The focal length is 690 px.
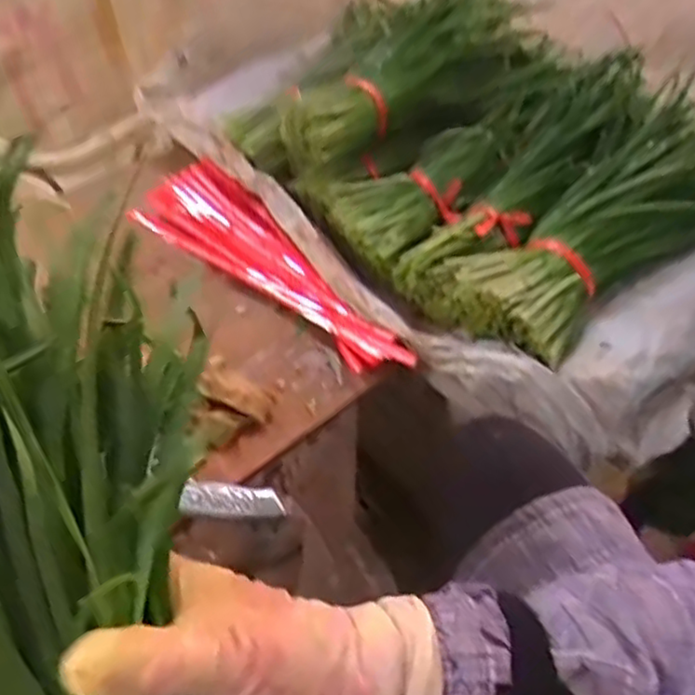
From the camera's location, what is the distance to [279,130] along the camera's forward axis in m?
0.743

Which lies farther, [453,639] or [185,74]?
[185,74]

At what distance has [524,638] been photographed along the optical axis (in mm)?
297

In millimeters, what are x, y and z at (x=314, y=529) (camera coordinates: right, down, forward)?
(-29, 158, 593)

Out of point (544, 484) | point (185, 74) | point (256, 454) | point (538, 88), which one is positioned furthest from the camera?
point (185, 74)

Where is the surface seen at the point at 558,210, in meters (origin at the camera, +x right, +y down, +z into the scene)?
(0.213, -0.139, 0.694)

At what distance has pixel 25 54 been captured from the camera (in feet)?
3.690

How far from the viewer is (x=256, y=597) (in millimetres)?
285

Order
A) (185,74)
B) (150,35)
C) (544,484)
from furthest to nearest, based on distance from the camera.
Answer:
(150,35) > (185,74) > (544,484)

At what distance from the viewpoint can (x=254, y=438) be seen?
0.588 meters

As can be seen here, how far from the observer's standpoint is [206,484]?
1.767ft

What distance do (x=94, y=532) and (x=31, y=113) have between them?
3.627 ft

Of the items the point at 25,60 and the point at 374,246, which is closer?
the point at 374,246

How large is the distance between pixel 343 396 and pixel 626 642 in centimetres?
36.3

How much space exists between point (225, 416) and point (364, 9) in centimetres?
58.9

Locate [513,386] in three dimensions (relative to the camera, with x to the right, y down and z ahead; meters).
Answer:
(0.142, 0.033, 0.587)

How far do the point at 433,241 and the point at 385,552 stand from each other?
385 mm

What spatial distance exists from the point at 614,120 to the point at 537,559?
0.510m

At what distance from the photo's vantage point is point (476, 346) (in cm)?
62.1

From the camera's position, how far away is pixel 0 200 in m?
0.330

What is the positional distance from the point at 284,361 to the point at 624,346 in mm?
308

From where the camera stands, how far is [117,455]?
280mm

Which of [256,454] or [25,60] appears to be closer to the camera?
[256,454]
